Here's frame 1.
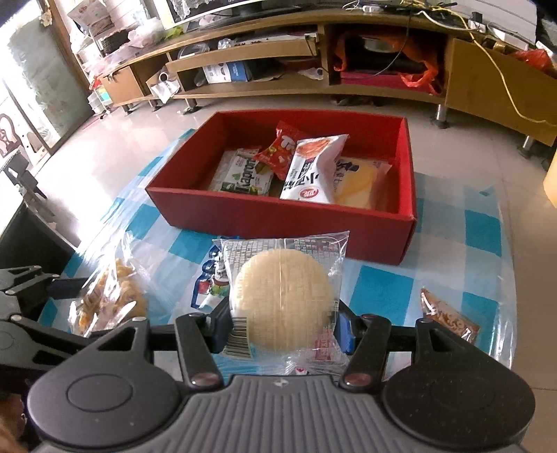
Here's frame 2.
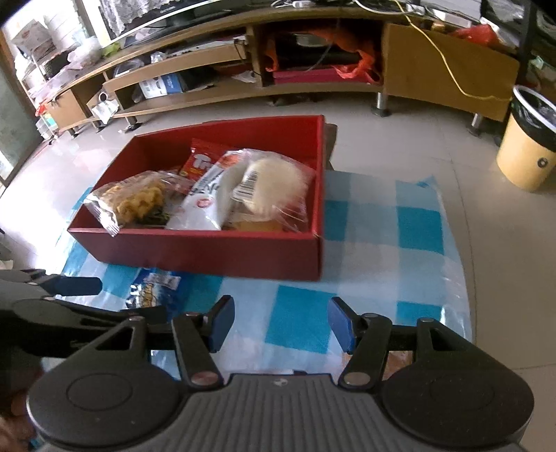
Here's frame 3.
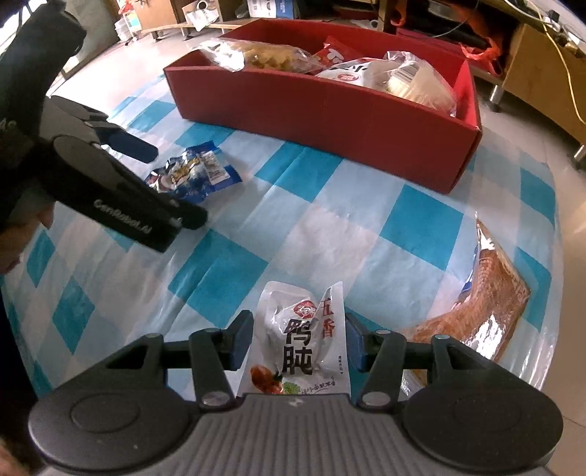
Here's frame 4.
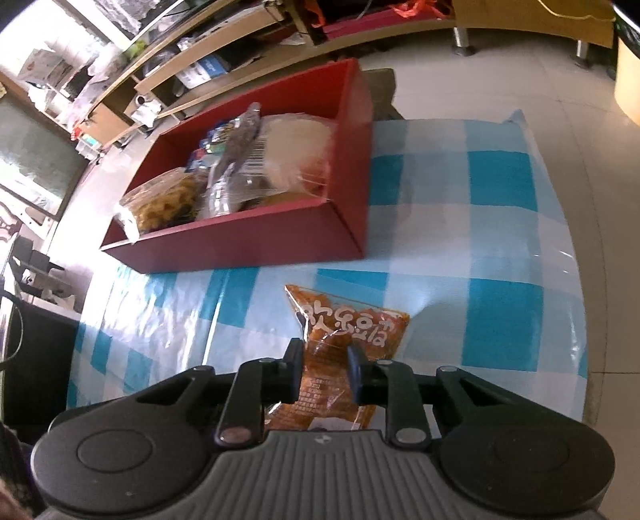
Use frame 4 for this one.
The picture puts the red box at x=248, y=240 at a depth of 20.5cm.
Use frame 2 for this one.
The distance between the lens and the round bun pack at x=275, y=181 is 21.6cm.
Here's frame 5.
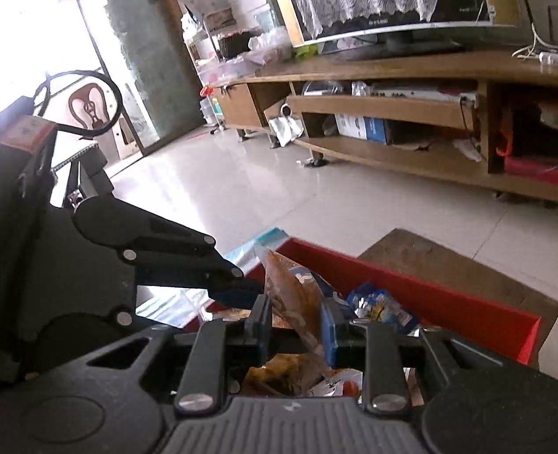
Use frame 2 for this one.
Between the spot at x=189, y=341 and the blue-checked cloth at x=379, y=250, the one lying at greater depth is the blue-checked cloth at x=379, y=250.
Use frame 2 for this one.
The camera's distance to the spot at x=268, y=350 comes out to 20.8cm.
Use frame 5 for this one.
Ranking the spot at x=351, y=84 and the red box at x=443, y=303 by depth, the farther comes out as the spot at x=351, y=84.
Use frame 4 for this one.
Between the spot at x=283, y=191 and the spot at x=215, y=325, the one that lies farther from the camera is the spot at x=215, y=325.
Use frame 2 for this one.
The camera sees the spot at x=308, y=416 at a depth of 4.4cm.
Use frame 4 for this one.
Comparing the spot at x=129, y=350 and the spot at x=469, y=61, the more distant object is the spot at x=469, y=61.
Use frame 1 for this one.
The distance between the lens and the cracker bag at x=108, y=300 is 15.3cm.
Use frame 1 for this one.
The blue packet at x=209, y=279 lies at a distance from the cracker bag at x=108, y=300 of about 11.5cm.
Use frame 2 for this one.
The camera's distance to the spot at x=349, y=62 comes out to 64.6cm.
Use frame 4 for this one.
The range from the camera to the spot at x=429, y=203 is 20.7cm.
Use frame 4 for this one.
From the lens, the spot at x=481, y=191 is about 19.2cm away.
